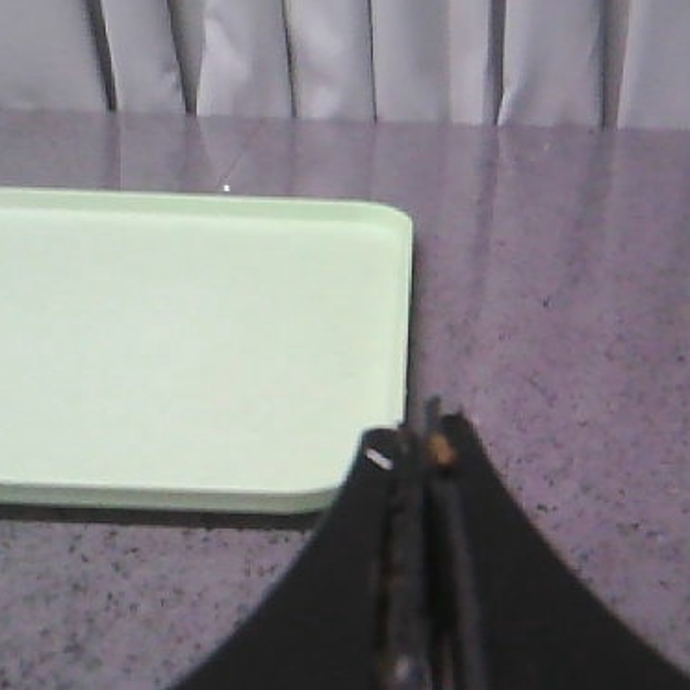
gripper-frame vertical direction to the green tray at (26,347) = Down.
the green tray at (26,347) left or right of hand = Left.
